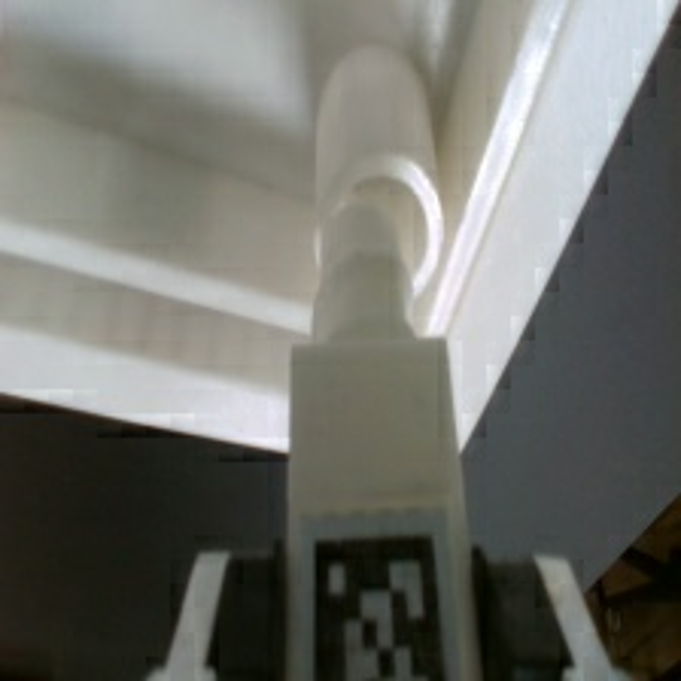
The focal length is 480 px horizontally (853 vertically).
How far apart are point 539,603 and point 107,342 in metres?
0.127

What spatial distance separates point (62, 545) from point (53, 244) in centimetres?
17.4

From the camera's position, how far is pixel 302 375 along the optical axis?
0.082 meters

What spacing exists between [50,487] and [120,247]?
14.5cm

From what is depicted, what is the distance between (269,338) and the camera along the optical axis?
0.159m

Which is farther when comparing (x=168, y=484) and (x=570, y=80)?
(x=168, y=484)

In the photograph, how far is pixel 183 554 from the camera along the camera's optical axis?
0.268 meters

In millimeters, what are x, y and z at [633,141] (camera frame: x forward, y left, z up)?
(147, -88, 33)

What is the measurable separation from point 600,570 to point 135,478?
0.846 feet

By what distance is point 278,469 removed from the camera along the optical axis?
8.98 inches

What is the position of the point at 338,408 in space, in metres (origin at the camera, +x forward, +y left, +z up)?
(0.080, 0.001, -0.007)

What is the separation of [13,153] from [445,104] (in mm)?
119

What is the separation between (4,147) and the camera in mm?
131

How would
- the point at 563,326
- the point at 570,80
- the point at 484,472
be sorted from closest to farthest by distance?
1. the point at 570,80
2. the point at 563,326
3. the point at 484,472

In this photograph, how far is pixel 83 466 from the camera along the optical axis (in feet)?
0.743

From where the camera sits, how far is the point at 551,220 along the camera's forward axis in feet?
0.393

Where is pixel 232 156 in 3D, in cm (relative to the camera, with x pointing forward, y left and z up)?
(14.5, 3.4, 3.0)

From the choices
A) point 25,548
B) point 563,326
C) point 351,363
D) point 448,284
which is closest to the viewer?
point 351,363

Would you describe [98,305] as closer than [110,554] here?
Yes

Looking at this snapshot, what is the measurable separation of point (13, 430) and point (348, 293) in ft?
0.631

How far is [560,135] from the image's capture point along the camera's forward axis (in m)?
0.109

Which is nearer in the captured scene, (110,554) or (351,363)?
(351,363)

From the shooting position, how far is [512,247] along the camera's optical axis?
0.124m
